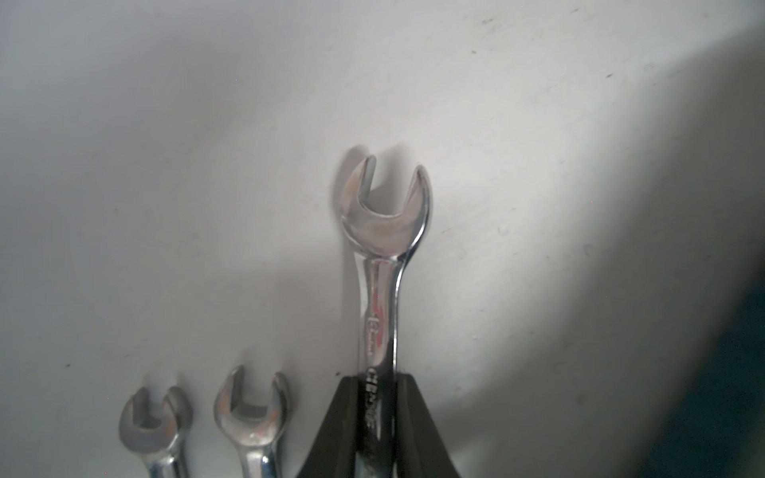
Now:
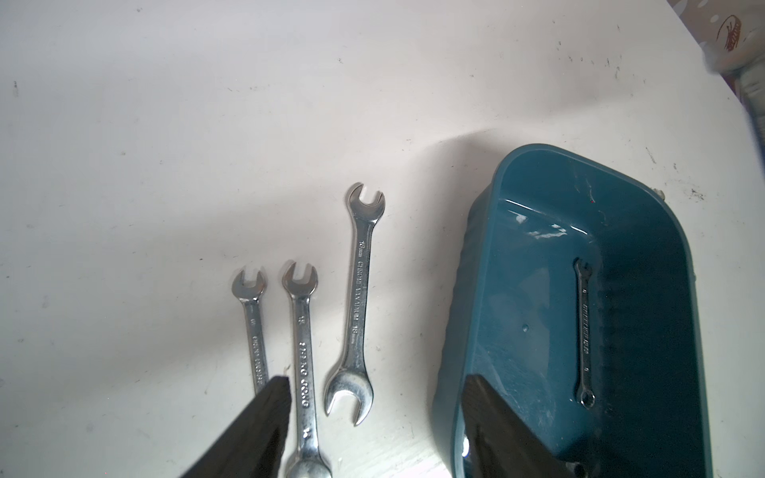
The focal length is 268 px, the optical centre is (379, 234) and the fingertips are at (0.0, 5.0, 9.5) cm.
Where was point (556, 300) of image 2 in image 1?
out of view
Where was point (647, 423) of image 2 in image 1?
out of view
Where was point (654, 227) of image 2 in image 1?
out of view
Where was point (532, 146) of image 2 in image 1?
out of view
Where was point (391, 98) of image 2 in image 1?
out of view
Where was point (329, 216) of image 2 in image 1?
[306, 246]
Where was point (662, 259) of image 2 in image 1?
out of view
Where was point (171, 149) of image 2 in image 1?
out of view
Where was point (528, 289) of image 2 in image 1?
out of view
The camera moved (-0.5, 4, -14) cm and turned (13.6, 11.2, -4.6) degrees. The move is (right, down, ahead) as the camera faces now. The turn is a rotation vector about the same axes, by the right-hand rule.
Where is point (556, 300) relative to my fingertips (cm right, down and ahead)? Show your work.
Same point in image 1: out of view, so can't triangulate
Depth by eye ≈ 24.7 cm
Right of the camera ≈ 16.4 cm
Down from the camera ≈ 5.6 cm
From the fingertips = (right, down, depth) − fingertips = (16.4, 5.6, 24.7) − (0.0, 5.0, 9.5) = (16.4, 0.6, 15.2) cm
Between the fingers? no
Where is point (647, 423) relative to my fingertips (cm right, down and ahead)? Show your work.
Same point in image 1: out of view, so can't triangulate
Depth by eye ≈ 19.5 cm
Right of the camera ≈ 19.6 cm
Down from the camera ≈ 12.9 cm
From the fingertips = (right, down, depth) − fingertips = (19.6, 12.9, 19.5) − (0.0, 5.0, 9.5) = (19.6, 7.9, 10.0) cm
Between the fingers? no
